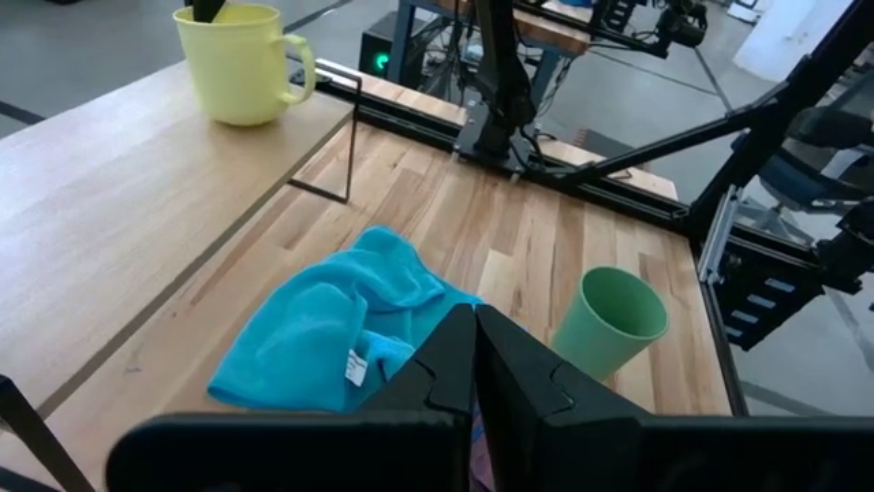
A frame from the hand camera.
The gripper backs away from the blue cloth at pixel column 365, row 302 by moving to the right.
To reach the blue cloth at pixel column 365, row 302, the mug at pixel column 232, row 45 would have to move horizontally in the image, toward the right.
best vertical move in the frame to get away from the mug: down
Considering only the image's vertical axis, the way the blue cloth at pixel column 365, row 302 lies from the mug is down.
